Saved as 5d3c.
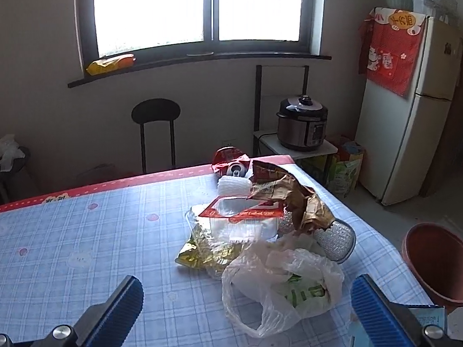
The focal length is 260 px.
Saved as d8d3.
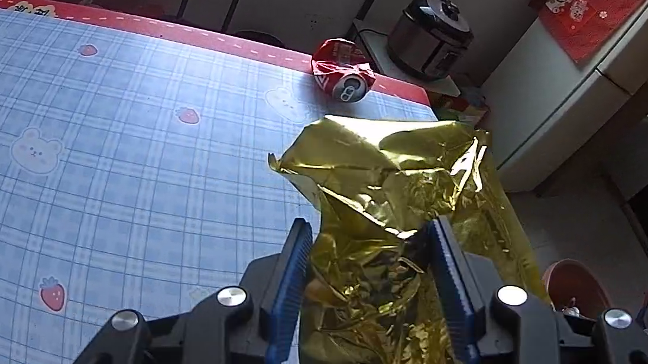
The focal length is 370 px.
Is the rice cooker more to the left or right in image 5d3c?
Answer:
right
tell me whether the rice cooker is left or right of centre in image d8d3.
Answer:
right
